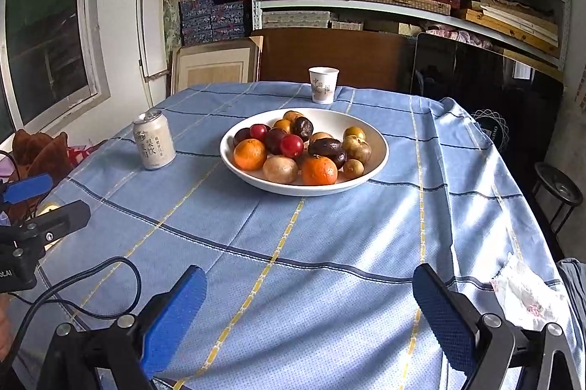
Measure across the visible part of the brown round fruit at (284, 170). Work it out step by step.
True size ≈ 4.6 cm
Edges: (263, 167), (298, 172)
Size in pixels = √((298 - 263)² + (172 - 167)²) = 35 px
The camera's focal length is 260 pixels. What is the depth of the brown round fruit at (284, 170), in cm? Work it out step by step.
Distance = focal length × true size / size in pixels = 260 × 4.6 / 35 = 34.2 cm
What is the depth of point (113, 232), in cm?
27.1
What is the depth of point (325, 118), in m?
0.48
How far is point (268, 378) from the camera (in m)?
0.16
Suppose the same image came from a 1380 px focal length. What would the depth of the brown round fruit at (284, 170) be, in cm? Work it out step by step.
Distance = focal length × true size / size in pixels = 1380 × 4.6 / 35 = 181.4 cm
